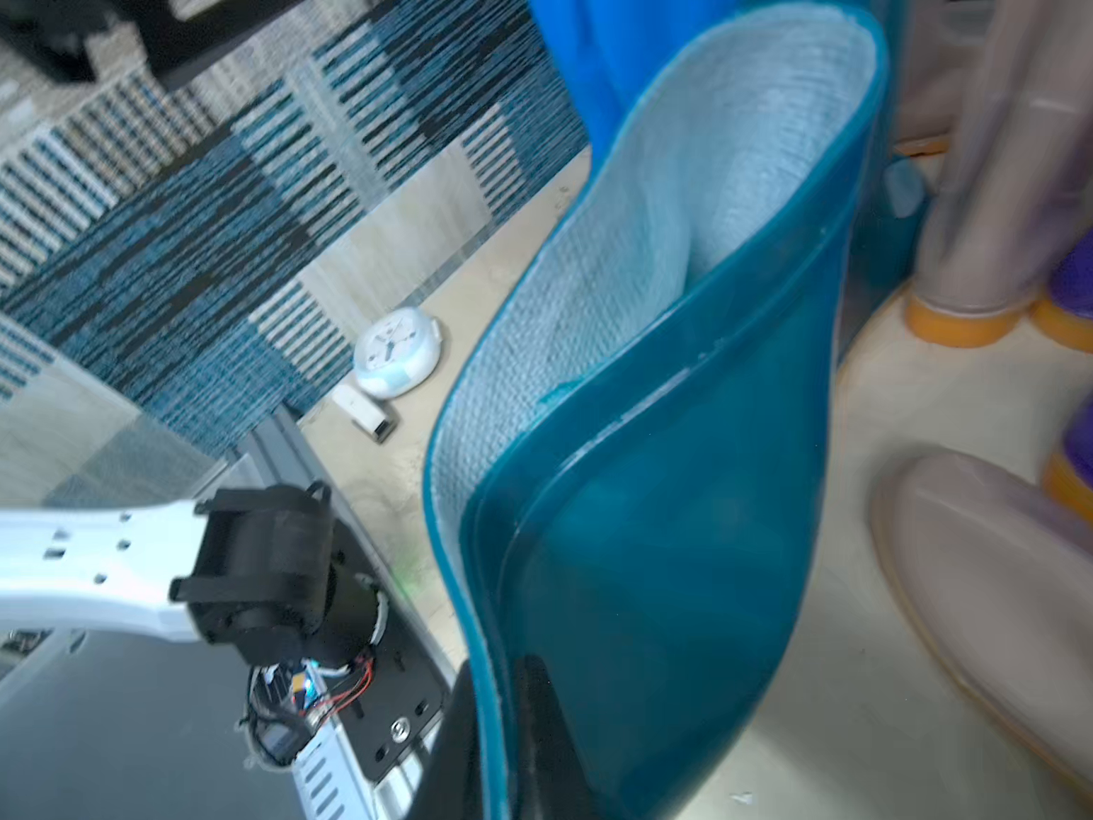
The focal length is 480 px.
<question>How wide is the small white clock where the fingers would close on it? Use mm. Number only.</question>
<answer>103</answer>
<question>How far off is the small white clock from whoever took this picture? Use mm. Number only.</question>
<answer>510</answer>
